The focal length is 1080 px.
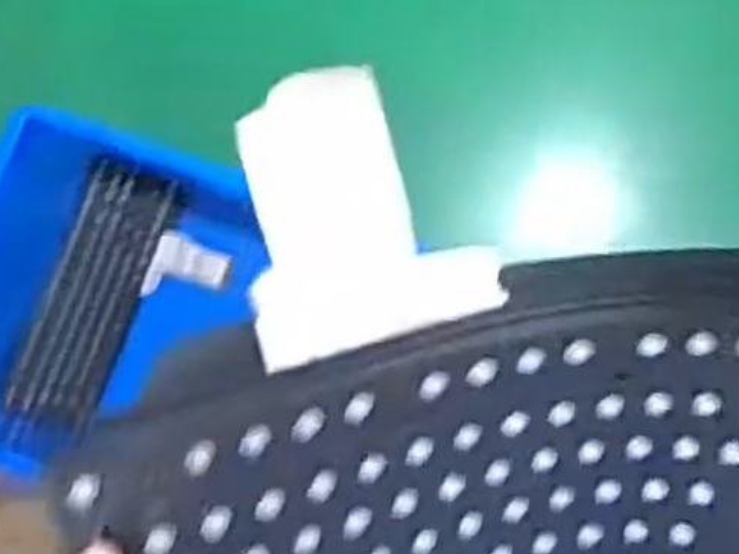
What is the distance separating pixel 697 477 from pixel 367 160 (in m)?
0.211

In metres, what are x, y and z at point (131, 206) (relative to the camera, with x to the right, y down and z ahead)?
(-0.334, -0.105, 1.643)

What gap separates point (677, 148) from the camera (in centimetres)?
217.2

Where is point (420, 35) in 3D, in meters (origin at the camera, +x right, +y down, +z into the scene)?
(0.117, -0.558, 2.496)

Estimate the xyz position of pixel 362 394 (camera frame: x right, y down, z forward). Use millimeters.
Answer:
(-1, 43, 413)

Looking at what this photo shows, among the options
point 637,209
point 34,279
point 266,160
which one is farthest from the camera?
point 637,209

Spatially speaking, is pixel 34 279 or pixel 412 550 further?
pixel 34 279

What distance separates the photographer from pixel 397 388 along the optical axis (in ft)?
1.363

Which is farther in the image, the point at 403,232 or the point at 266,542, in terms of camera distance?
the point at 403,232

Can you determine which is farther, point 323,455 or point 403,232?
point 403,232

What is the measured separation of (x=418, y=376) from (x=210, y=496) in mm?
83

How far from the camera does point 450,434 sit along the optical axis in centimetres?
42.4

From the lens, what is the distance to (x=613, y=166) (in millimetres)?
2203

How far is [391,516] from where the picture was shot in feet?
1.401

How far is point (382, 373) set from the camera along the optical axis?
0.415m

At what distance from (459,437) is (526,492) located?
3.9 cm

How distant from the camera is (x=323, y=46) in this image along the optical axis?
9.547 feet

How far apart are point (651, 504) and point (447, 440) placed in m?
0.089

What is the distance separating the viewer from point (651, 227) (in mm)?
2188

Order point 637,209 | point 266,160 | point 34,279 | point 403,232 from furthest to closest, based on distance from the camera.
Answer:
1. point 637,209
2. point 34,279
3. point 403,232
4. point 266,160

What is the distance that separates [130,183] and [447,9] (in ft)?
3.338

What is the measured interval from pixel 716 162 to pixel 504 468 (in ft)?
5.891

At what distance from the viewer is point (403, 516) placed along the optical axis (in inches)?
16.88
